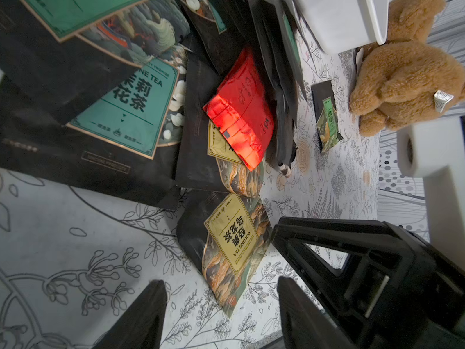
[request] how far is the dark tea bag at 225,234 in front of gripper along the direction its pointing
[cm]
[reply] 4.7 cm
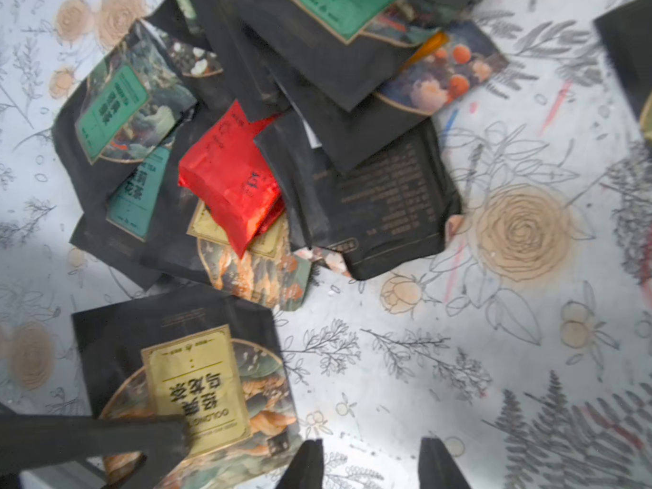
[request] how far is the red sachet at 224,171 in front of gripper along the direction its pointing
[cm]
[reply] 8.6 cm
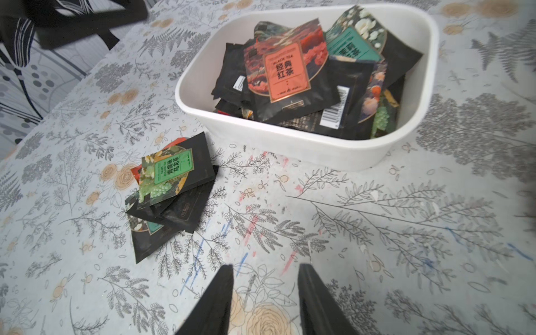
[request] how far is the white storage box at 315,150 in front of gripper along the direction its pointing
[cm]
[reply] 8.8 cm
